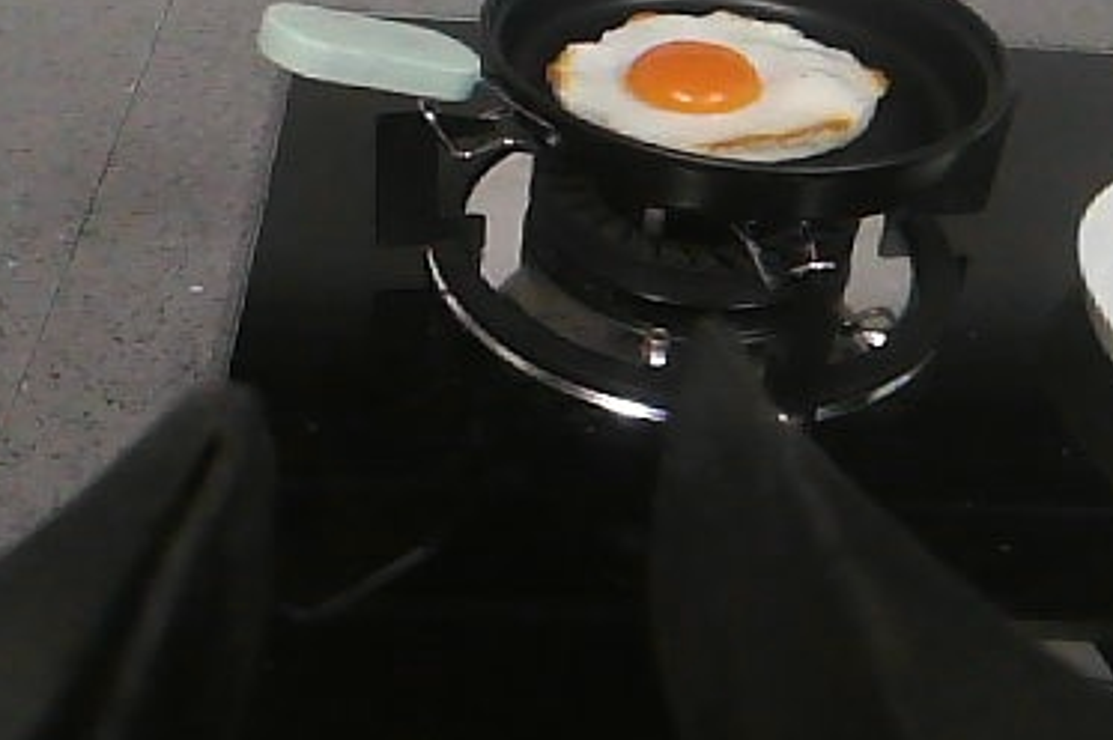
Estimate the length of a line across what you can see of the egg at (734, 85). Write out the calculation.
Physical size ≈ 10.2 cm
Opposite edges: (551, 65), (874, 101)
Size in pixels = √((874 - 551)² + (101 - 65)²) = 325 px
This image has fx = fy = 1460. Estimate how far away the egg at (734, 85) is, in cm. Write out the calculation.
Depth = focal length × physical size / size in pixels = 1460 × 10.2 / 325 = 45.8 cm
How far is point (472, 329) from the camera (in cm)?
45.6
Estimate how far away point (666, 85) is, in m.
0.45
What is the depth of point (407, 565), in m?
0.39
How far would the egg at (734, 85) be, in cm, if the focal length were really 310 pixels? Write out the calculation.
Depth = focal length × physical size / size in pixels = 310 × 10.2 / 325 = 9.7 cm
